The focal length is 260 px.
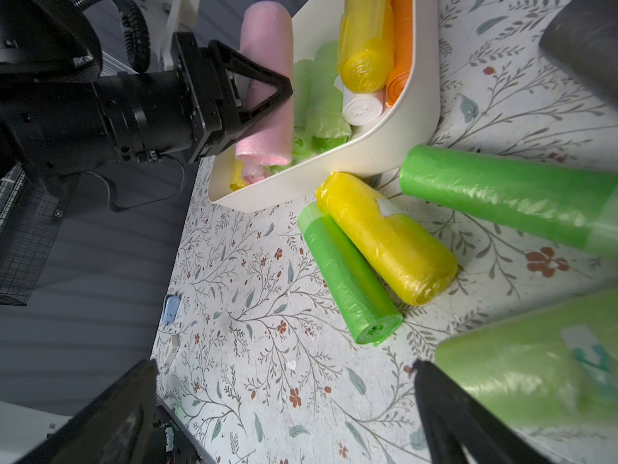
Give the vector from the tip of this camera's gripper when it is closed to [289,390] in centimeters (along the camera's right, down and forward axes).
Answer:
(-1.6, 12.0, 20.4)

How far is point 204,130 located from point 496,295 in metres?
0.233

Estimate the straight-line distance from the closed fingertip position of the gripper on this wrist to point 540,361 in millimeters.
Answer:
127

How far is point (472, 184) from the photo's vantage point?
19.1 cm

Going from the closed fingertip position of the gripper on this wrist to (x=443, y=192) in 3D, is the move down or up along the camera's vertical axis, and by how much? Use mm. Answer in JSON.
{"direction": "up", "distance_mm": 78}

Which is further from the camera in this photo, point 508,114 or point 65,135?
point 508,114

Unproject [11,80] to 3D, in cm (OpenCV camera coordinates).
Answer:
(-16.4, -7.8, 12.7)

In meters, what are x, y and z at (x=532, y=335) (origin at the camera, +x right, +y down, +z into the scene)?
(0.113, 0.049, 0.144)

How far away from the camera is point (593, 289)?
16.9cm

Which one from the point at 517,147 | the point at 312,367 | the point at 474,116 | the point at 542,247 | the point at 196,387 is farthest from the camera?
the point at 196,387

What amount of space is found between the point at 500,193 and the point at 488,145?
0.230 feet

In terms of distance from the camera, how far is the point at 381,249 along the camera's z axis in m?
0.215

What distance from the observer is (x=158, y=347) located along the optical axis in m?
0.610

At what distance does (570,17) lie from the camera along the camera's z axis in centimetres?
17.6

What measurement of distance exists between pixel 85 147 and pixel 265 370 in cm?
29.6

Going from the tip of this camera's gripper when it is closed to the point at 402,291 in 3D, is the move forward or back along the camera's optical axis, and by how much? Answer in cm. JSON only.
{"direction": "forward", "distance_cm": 10.7}

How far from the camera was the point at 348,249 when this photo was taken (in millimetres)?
255

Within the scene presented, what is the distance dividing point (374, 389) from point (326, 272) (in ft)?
0.338

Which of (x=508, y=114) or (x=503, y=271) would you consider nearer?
(x=503, y=271)

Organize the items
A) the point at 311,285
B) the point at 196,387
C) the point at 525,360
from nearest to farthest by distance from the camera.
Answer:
the point at 525,360 → the point at 311,285 → the point at 196,387

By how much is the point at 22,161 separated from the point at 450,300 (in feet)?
1.016

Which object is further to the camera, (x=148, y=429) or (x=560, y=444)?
(x=560, y=444)

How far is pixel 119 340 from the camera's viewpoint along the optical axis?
0.644 meters

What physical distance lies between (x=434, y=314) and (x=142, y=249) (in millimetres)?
746

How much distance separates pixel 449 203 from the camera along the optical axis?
21.0 cm

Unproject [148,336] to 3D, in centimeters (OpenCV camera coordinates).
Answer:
(-44.9, 27.1, 69.1)

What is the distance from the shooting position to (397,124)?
8.52 inches
